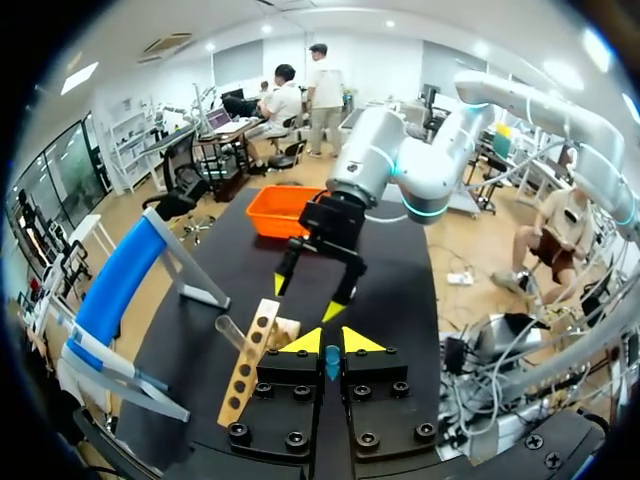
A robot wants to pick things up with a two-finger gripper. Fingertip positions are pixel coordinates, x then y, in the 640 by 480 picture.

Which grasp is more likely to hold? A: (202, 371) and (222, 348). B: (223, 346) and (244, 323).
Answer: B

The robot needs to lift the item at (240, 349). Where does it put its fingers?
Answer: [[221, 344], [243, 322]]

